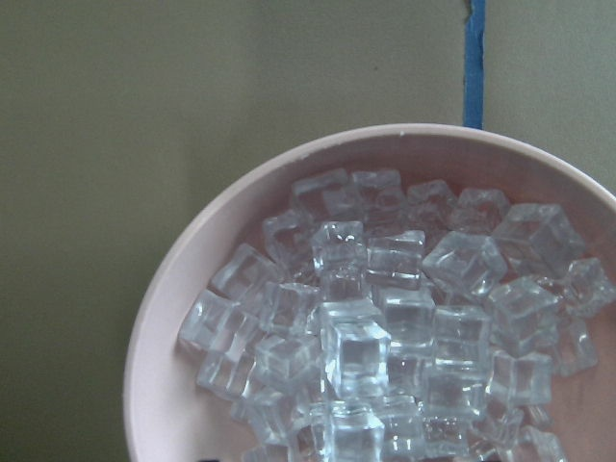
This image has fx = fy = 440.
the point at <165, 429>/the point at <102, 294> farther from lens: the point at <102, 294>
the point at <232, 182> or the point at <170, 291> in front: the point at <170, 291>
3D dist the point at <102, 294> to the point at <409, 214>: 18.2 cm
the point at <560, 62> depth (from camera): 23.1 cm
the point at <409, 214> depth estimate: 19.4 cm
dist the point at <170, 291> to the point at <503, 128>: 18.7 cm
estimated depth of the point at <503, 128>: 23.7 cm
